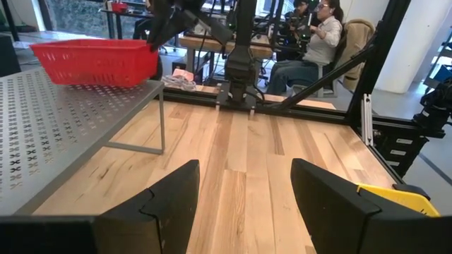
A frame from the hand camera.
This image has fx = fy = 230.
Tell me how much farther the gripper must advance to line up with the yellow basket at x=412, y=200.
1. 0.10 m
2. 0.20 m
Answer: 2
vertical offset, wrist-cam image, gripper line to the red basket at x=115, y=63
1. 0.03 m down
2. 0.03 m up
Answer: 2
How far should I advance the hand so its fingertips are level with the red basket at x=115, y=63?
1. 0.23 m
2. 0.49 m
3. 1.03 m
Answer: 1
wrist camera vertical offset from the gripper axis to the yellow basket at x=412, y=200
1. 0.17 m up
2. 0.17 m down
Answer: 2
Sideways move to line up with the red basket at x=115, y=63, please.
1. 0.17 m to the right
2. 0.17 m to the left
Answer: 2
